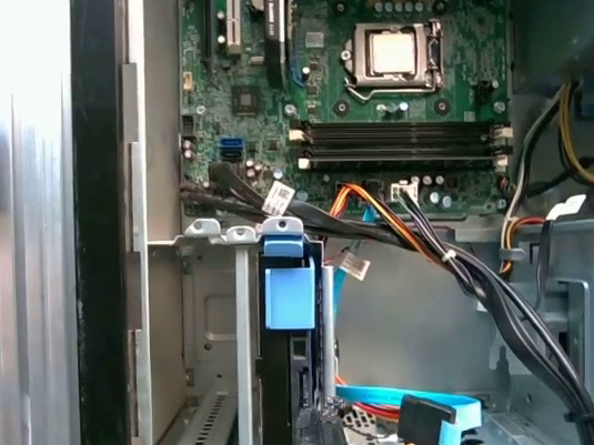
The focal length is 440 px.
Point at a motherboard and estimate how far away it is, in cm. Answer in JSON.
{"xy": [318, 87], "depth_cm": 32.5}
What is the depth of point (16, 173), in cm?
34.3
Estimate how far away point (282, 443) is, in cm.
19.2
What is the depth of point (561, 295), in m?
0.33
